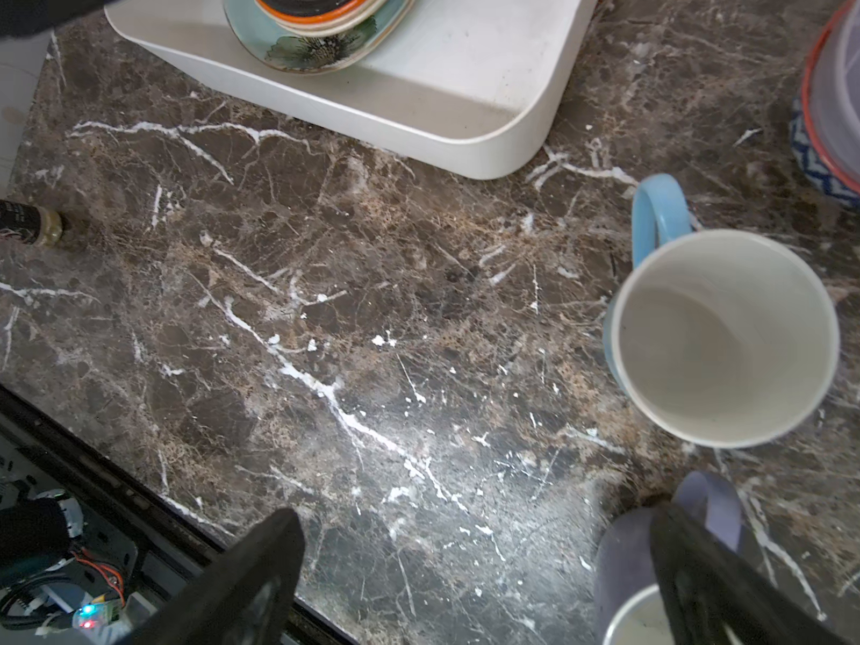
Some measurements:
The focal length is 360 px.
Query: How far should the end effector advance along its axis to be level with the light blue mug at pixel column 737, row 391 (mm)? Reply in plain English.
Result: The approach-axis offset between the TCP and the light blue mug at pixel column 737, row 391 is 78 millimetres.
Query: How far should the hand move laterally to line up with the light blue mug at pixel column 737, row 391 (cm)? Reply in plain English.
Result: The side-to-side move that centers the gripper on the light blue mug at pixel column 737, row 391 is 12.7 centimetres right.
